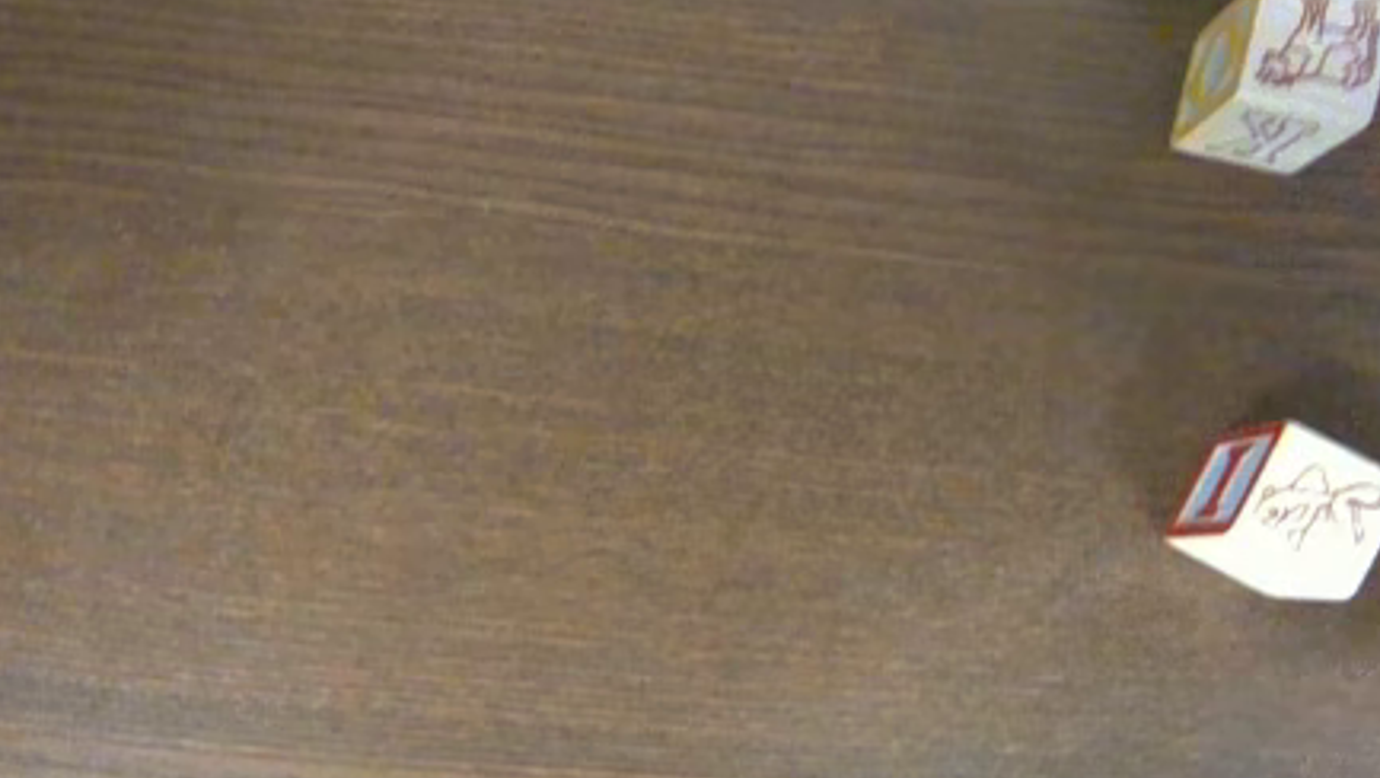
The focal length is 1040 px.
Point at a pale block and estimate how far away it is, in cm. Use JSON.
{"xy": [1292, 505], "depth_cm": 22.7}
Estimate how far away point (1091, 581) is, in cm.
25.9
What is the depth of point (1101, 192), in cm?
26.4
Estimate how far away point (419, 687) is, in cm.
26.5
